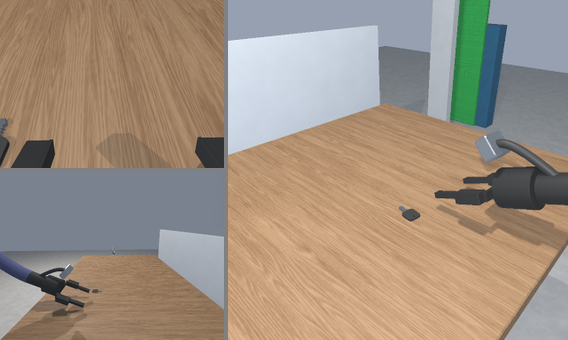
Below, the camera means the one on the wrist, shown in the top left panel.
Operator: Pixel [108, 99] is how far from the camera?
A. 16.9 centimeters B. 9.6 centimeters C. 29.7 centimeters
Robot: A
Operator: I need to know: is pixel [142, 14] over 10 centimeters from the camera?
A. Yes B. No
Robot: A
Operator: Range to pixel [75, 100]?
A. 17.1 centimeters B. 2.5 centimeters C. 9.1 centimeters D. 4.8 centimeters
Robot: A
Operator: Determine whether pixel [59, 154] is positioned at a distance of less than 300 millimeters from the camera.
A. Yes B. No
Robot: A
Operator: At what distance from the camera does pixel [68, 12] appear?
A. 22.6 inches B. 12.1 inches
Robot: B
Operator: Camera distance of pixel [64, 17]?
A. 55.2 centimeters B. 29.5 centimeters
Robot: B
